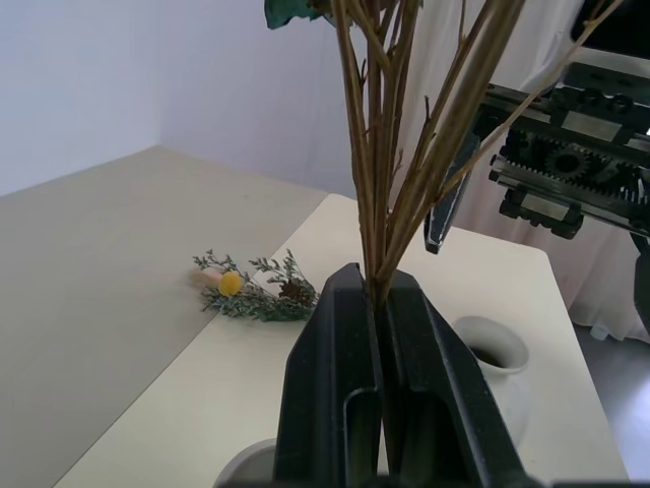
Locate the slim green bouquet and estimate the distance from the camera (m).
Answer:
[250, 294], 0.434 m

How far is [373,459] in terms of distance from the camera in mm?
65

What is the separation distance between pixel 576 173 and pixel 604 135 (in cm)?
1.9

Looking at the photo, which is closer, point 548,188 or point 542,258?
point 548,188

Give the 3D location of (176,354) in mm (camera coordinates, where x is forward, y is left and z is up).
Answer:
(377, 145, -103)

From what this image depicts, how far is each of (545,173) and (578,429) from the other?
314 millimetres

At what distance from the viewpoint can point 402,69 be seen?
75mm

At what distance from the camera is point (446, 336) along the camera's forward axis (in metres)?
0.070

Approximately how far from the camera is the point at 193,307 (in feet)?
1.419

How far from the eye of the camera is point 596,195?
6.54 inches

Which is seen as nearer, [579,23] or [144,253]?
[579,23]

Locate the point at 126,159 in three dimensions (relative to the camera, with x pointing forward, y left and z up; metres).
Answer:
(0.783, 0.402, 0.174)

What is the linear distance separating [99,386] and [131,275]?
160mm

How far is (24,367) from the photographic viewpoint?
1.121ft

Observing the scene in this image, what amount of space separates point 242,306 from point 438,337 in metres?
0.375

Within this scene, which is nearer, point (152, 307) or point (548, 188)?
point (548, 188)

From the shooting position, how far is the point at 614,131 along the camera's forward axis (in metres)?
0.150

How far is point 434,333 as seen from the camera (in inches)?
2.71
